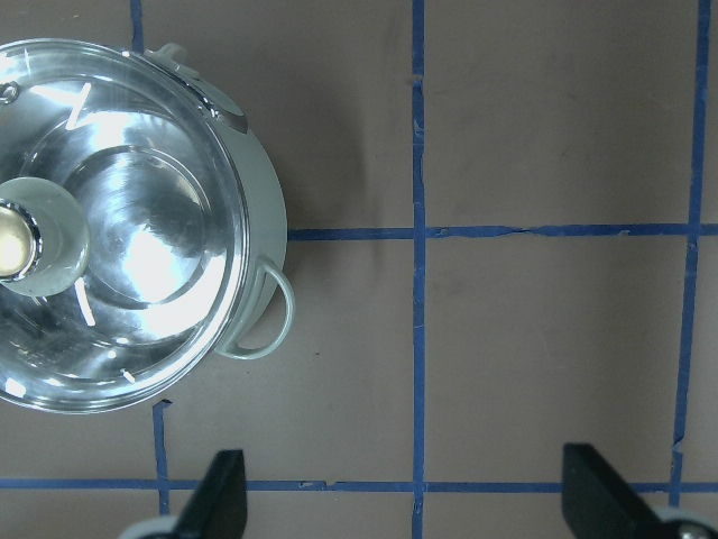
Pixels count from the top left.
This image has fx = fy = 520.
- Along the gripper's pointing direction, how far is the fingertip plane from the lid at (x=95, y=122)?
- 24.1 cm.
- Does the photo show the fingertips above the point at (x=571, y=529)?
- Yes.
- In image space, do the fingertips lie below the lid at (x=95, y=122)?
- Yes.
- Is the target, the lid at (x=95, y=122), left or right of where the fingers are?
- Left.
